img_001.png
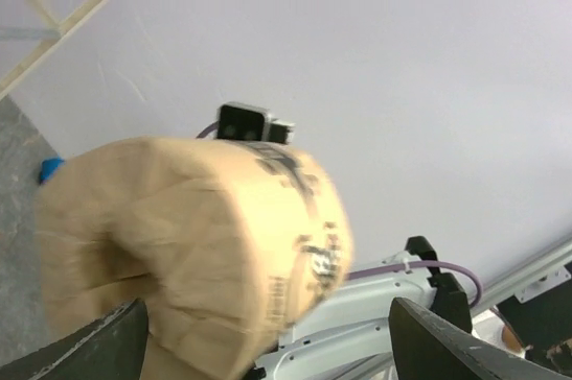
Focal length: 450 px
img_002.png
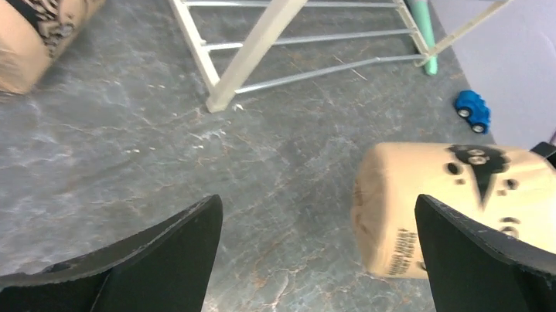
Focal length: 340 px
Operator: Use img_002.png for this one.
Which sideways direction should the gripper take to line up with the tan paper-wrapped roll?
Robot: right
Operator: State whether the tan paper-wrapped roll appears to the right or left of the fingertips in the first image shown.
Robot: left
